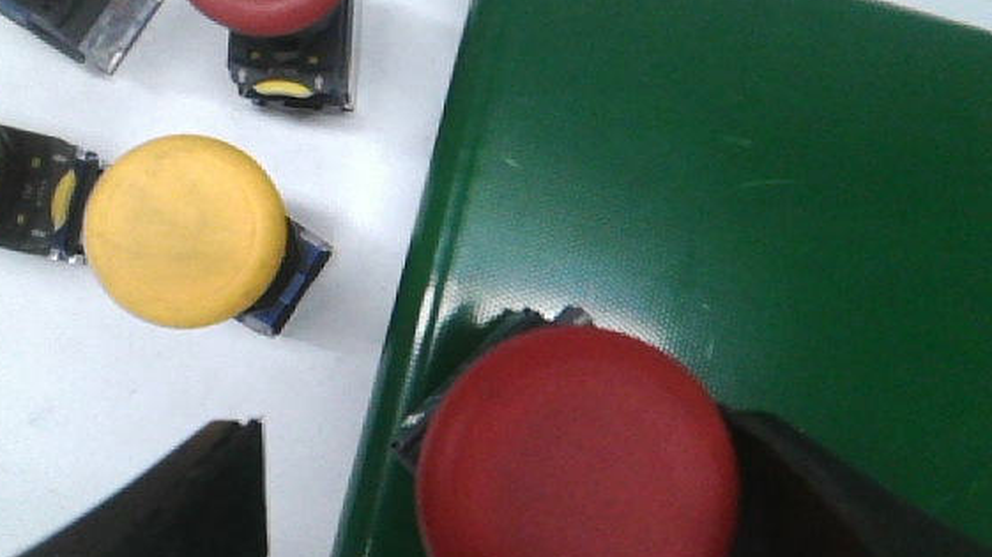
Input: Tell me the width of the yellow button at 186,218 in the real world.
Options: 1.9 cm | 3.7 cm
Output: 3.7 cm
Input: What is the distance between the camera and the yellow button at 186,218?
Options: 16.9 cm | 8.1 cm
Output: 16.9 cm
